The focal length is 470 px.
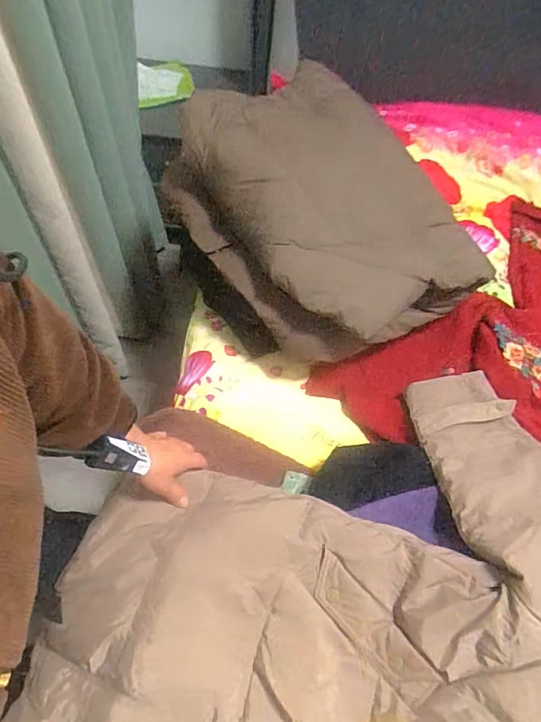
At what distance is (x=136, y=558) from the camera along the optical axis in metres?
0.61

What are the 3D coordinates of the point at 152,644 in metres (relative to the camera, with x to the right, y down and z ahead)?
(-0.137, 0.330, 0.548)

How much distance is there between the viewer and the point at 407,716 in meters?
0.49

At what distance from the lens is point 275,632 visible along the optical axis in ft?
1.82

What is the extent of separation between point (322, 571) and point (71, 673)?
13.03 inches

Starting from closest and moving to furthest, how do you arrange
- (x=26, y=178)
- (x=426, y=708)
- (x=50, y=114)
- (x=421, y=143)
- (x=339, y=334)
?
(x=426, y=708) < (x=339, y=334) < (x=26, y=178) < (x=50, y=114) < (x=421, y=143)

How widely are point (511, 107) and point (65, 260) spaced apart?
4.011ft

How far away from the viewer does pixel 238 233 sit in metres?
0.79

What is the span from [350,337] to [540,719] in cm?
49.2

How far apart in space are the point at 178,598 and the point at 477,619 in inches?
13.33

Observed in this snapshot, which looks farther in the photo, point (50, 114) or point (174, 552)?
point (50, 114)

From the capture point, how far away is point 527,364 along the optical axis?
875mm

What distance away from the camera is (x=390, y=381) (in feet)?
2.90

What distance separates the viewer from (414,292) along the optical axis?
769mm

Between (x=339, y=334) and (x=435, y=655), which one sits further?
(x=339, y=334)

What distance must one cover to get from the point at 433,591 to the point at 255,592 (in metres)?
0.21

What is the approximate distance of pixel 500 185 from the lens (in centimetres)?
122.2

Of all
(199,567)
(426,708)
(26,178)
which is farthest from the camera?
(26,178)

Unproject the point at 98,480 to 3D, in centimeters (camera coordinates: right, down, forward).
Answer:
(-40.9, 28.5, 112.2)

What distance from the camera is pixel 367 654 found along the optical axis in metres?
0.54

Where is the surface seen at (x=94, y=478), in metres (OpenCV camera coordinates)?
(-0.420, 0.279, 1.123)

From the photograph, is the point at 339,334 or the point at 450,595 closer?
the point at 450,595

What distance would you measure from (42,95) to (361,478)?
2.961 feet
